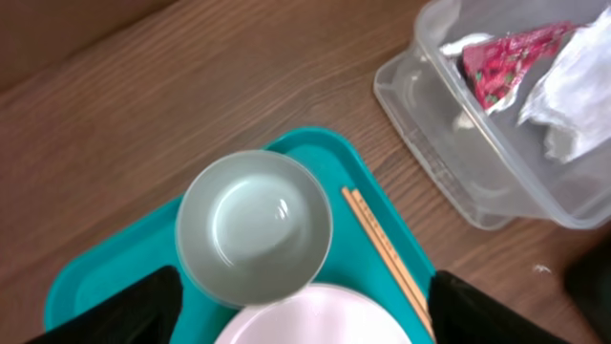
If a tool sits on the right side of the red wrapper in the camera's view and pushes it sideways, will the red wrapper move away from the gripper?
No

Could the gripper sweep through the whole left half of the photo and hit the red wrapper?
No

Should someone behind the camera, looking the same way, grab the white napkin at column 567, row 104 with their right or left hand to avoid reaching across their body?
Right

